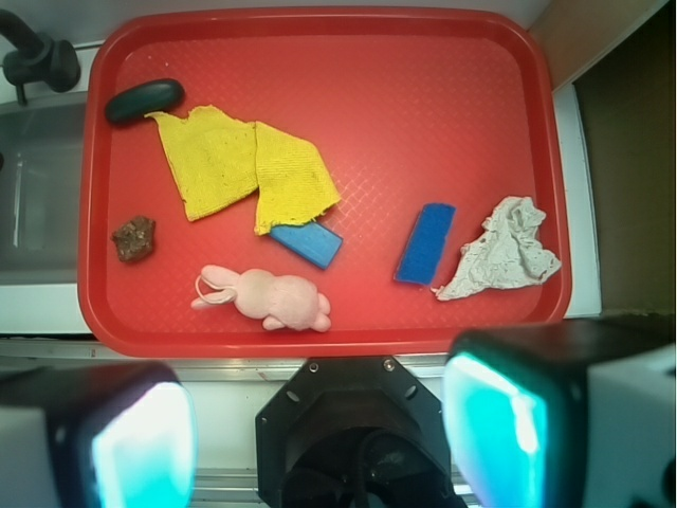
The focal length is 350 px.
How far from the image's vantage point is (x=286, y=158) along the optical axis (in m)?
0.262

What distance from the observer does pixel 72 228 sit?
29.0cm

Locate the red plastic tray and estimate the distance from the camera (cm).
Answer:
(316,43), 30.0 cm

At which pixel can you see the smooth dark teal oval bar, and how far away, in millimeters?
[144, 101], 276 millimeters

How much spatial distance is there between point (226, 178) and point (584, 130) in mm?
321

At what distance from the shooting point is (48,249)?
28.9 centimetres

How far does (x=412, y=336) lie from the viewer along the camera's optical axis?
27.2 centimetres

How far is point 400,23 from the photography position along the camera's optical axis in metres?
0.295

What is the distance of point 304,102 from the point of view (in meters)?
0.295

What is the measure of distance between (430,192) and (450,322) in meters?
0.108

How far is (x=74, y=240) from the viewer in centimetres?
28.9

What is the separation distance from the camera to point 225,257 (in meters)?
0.280

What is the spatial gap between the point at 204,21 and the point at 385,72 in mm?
162

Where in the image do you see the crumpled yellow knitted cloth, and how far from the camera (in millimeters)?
(238, 169), 269 millimeters

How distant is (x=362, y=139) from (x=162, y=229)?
0.182 m

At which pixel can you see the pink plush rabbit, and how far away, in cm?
(270, 297), 24.7 cm

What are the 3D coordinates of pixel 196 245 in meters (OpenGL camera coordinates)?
(-0.101, 0.011, -0.281)

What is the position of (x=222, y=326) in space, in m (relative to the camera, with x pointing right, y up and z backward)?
(-0.079, -0.054, -0.278)
